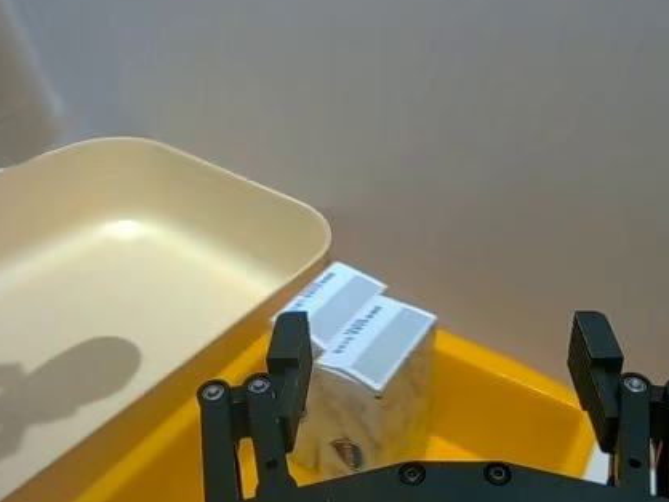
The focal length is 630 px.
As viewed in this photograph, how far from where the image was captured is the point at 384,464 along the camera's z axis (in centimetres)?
31.0

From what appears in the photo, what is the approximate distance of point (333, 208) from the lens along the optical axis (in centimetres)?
44.5

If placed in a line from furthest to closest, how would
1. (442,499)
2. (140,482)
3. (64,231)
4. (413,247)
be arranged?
(64,231) > (413,247) > (140,482) > (442,499)

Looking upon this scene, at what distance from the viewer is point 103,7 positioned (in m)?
0.500

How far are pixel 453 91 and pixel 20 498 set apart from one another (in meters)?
0.278

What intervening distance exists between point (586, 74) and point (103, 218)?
0.415m

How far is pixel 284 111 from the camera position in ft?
1.415

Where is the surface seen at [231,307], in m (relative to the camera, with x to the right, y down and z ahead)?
(-0.075, 0.041, 0.481)

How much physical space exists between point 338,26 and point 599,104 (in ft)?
0.532

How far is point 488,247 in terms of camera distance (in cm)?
37.8

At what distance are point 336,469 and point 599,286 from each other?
17.3 centimetres

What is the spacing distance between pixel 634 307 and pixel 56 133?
1.004 ft

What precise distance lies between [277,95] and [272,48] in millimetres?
32

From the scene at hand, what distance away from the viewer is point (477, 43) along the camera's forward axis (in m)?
0.323

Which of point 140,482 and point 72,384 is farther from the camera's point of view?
point 72,384

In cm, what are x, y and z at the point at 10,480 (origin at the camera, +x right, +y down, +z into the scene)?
(-17.1, 12.2, 36.3)

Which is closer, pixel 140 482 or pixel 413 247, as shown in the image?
pixel 140 482

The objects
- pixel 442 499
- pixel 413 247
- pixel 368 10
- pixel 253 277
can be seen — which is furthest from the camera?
pixel 253 277

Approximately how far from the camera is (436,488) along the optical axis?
0.394ft

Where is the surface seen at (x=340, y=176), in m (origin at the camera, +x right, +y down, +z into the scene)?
(0.004, -0.051, 0.427)

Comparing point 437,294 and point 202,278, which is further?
point 202,278

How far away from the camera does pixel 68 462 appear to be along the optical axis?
28.5 centimetres

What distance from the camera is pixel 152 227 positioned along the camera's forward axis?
0.553 meters
